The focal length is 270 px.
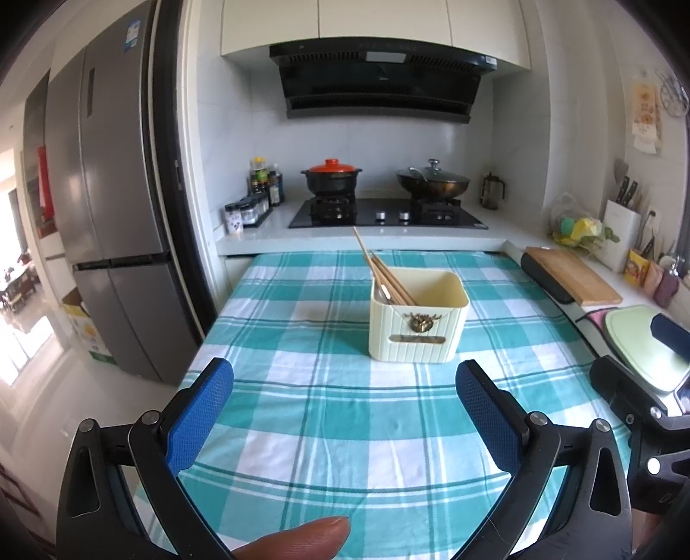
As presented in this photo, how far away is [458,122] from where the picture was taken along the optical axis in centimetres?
103.9

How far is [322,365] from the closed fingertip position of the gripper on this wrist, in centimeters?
34.5

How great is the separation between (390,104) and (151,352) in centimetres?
166.6

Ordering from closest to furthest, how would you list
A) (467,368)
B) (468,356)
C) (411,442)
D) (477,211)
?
1. (467,368)
2. (411,442)
3. (468,356)
4. (477,211)

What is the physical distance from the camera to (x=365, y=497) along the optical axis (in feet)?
0.829

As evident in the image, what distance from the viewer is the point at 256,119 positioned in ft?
3.644

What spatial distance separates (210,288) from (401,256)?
25.93 inches

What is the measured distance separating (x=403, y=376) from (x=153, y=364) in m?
1.338

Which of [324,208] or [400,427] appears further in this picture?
[324,208]

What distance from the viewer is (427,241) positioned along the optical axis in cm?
83.4

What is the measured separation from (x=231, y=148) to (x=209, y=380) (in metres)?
1.099

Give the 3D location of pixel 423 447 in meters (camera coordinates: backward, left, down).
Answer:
(-0.309, -0.112, 0.225)

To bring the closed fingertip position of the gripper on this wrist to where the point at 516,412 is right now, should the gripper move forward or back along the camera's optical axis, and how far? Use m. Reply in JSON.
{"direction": "back", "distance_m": 0.062}

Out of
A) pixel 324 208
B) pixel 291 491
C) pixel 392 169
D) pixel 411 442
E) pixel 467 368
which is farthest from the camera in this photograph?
pixel 392 169

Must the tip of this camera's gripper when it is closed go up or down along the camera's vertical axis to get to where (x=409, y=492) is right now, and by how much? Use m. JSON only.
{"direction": "down", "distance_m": 0.226}

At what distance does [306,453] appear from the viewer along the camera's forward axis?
1.019 ft

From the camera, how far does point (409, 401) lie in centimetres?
38.4

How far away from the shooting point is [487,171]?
120.8 cm

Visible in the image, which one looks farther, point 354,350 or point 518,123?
point 518,123

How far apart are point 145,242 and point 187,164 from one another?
358 millimetres

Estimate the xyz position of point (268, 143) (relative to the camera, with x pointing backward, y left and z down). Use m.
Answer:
(-1.178, 0.379, -0.719)

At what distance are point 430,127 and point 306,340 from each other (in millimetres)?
1208

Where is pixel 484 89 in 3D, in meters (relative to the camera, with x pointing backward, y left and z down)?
(-0.977, -0.751, -1.041)

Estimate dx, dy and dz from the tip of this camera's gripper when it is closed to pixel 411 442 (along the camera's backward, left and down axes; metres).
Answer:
(-0.189, -0.095, 0.186)

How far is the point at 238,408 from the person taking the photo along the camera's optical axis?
1.221 ft

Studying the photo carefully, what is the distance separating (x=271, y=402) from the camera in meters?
0.385
